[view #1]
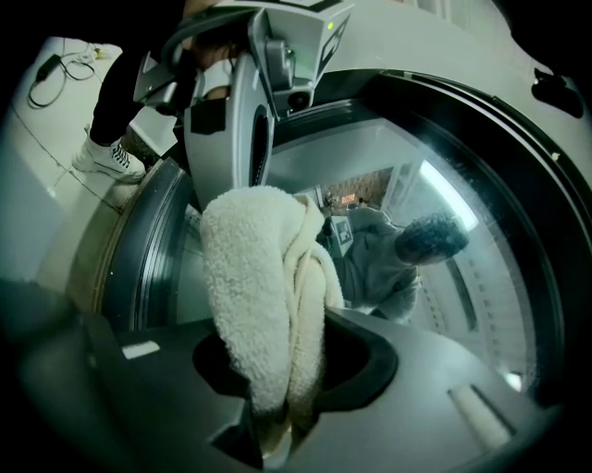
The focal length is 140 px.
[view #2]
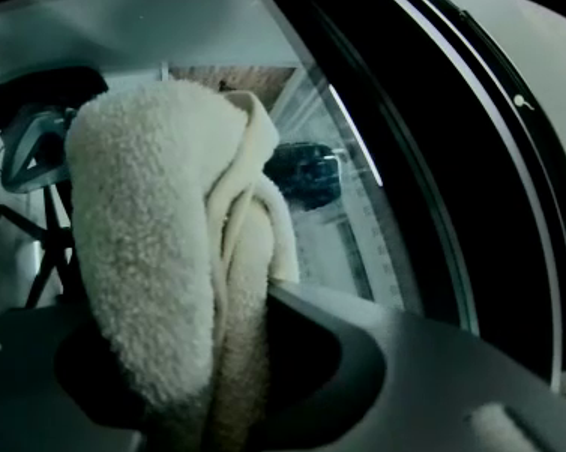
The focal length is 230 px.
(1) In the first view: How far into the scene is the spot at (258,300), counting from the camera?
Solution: About 64 mm.
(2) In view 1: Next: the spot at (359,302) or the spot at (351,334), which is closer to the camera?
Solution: The spot at (351,334).
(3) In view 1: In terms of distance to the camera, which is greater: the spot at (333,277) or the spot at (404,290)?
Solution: The spot at (404,290).
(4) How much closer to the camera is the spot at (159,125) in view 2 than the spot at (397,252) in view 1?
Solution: 434 mm.
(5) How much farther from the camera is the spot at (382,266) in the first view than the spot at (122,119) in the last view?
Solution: 453 mm.
